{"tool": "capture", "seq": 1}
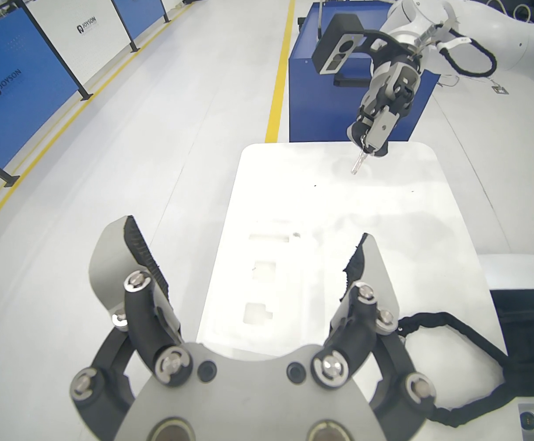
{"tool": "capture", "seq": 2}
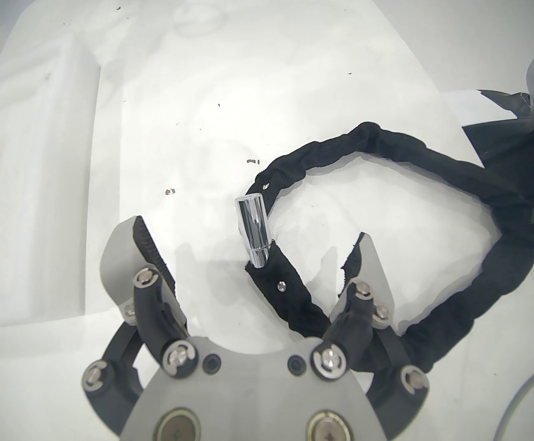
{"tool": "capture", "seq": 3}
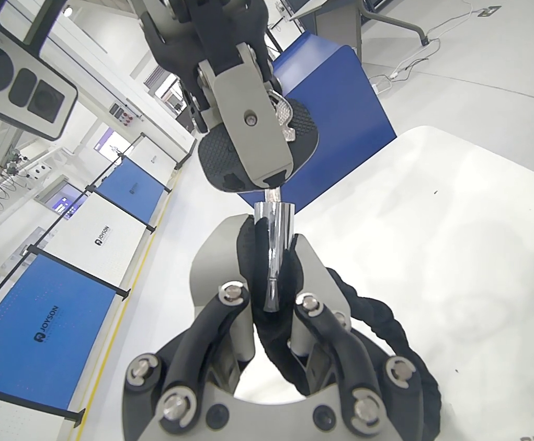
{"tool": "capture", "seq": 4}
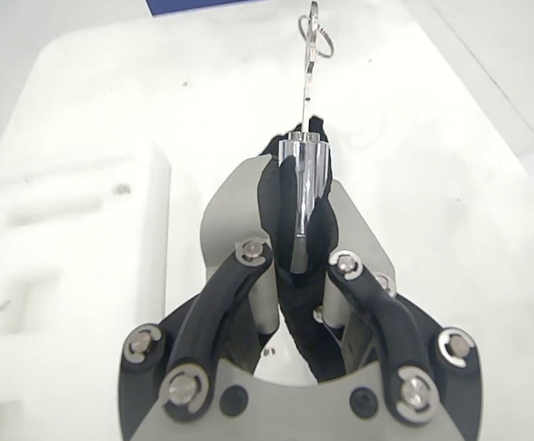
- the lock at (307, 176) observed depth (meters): 0.11
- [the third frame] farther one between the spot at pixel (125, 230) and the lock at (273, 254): spot at pixel (125, 230)
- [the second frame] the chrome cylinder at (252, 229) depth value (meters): 0.13
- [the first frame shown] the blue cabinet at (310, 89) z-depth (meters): 0.66
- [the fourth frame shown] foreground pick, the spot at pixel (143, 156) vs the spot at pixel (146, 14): spot at pixel (143, 156)
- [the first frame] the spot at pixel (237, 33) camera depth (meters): 3.06
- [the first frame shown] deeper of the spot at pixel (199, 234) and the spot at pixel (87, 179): spot at pixel (87, 179)
